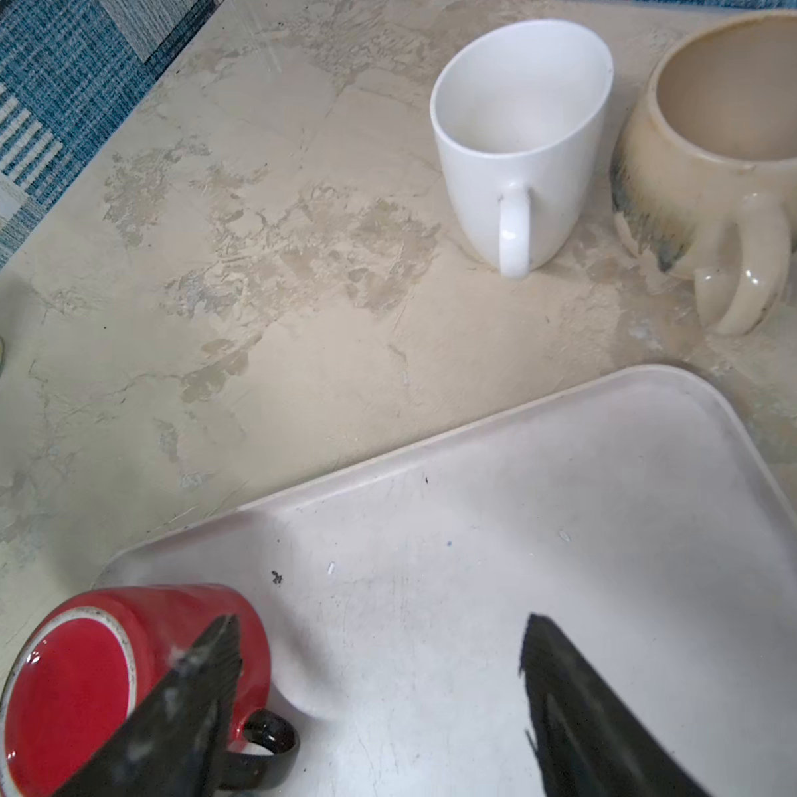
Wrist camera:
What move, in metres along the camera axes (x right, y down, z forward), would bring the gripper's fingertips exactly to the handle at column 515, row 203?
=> (0.061, -0.129, 0.105)
